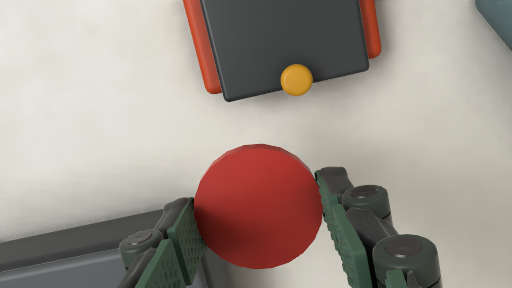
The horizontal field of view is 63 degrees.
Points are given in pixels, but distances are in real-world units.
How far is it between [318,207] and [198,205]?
0.052 m

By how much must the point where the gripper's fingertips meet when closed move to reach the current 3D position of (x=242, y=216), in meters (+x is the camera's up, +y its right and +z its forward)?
(0.003, -0.007, 0.013)

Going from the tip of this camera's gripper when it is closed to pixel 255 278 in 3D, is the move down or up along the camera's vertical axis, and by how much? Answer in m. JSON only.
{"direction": "down", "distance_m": 0.058}

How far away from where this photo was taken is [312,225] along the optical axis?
0.592 feet

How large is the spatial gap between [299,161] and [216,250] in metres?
0.054

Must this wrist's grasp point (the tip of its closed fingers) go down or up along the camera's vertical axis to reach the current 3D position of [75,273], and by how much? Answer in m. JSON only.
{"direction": "down", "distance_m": 0.035}

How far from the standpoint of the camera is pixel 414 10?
242 millimetres

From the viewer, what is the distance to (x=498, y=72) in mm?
249

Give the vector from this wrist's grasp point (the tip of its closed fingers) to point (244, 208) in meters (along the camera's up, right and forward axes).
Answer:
(0.006, -0.006, 0.012)

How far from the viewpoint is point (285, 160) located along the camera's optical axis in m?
0.174

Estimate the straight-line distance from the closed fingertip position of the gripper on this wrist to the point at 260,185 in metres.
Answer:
0.019

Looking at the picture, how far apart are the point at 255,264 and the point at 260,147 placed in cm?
5.4

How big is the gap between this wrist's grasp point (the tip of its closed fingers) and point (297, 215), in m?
0.021

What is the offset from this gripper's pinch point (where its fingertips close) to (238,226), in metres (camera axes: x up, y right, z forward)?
(-0.002, -0.009, 0.015)

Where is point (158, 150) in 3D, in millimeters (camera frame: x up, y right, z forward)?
(-4, -62, 266)

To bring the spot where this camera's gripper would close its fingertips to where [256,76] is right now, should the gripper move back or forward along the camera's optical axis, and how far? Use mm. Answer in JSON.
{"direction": "forward", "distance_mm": 54}

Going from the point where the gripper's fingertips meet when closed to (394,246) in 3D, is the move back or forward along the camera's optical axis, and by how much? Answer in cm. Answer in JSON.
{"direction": "back", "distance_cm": 6.0}

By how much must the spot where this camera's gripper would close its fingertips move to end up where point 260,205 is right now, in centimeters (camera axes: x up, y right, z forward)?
(0.8, 0.1, 1.2)

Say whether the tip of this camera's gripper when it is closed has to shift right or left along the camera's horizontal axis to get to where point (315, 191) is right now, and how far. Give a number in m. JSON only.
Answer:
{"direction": "right", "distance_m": 0.024}

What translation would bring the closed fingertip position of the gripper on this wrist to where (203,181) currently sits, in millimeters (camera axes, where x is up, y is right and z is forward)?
(18, -23, 10)
